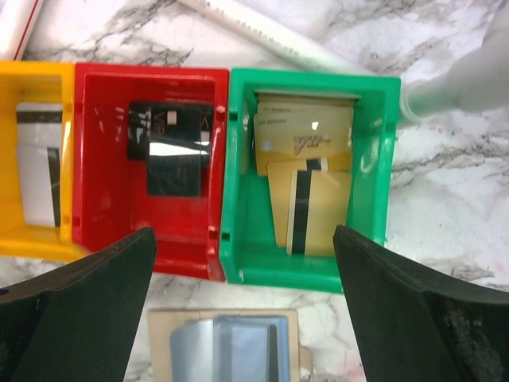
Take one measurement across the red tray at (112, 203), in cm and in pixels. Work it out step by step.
Actual size: about 12.0 cm
Edge pixels: (74, 170), (224, 173)
Size in the image = sqrt((224 - 74)^2 + (173 - 170)^2) = 150 px
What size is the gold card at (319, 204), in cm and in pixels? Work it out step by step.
Actual size: about 8.3 cm
Edge pixels: (316, 255), (321, 171)
Size in the image = sqrt((321 - 316)^2 + (255 - 171)^2) = 84 px
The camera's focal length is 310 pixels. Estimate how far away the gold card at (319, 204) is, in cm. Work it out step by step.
Distance = focal length * actual size / size in the image = 310 * 8.3 / 84 = 30.6 cm
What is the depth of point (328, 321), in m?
0.318
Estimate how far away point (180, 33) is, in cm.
30.3
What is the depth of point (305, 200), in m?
0.291
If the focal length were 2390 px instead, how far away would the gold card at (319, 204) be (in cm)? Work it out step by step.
Distance = focal length * actual size / size in the image = 2390 * 8.3 / 84 = 236.2 cm
